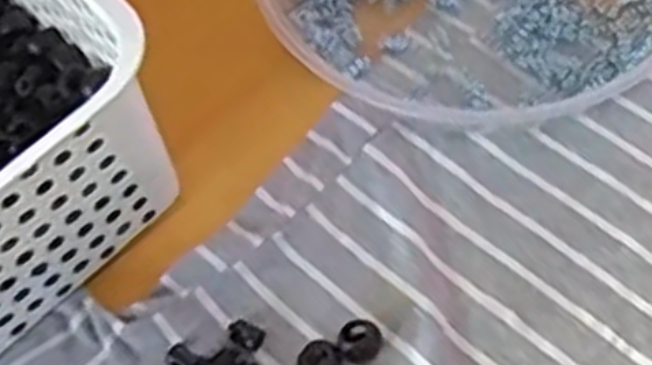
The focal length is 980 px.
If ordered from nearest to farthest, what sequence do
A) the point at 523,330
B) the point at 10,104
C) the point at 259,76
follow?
the point at 523,330 < the point at 10,104 < the point at 259,76

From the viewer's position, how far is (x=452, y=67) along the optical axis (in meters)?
0.470

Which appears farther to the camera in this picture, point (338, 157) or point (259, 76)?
point (259, 76)

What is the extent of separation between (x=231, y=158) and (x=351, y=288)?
0.115 meters

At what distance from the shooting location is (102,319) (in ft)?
1.426

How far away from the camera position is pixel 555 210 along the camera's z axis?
0.432 meters

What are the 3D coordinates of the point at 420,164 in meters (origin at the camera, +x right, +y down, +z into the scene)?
(0.044, -0.008, 0.450)

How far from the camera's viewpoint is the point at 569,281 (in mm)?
417

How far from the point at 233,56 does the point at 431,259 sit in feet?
0.583

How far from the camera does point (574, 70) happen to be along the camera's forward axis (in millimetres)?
454

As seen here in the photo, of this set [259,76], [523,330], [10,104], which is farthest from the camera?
[259,76]

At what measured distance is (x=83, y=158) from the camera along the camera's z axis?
15.00 inches

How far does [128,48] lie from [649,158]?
9.17 inches

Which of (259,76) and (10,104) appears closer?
(10,104)

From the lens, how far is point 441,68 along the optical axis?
1.546 ft

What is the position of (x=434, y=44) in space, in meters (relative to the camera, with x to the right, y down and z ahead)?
(0.053, -0.068, 0.478)

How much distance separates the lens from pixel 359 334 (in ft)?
1.353

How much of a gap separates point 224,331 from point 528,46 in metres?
0.192

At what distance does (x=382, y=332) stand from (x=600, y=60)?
0.165m

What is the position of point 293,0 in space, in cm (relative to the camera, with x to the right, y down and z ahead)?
(-1.6, -9.1, 49.1)

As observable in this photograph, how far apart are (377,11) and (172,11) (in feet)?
0.387

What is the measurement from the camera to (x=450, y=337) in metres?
0.413
